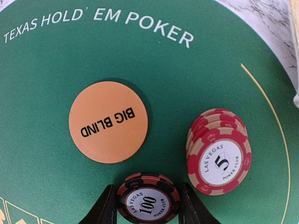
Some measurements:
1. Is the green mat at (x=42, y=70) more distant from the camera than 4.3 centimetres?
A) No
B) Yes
B
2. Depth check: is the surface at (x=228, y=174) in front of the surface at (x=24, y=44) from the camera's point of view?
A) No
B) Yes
B
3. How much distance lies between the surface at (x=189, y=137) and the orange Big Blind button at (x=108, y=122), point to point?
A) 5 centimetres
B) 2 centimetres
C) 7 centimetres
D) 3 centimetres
A
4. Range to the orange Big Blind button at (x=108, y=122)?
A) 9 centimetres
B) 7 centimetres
A
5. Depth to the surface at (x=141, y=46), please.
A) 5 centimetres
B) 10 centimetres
B
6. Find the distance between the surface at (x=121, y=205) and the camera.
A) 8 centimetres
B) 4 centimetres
A
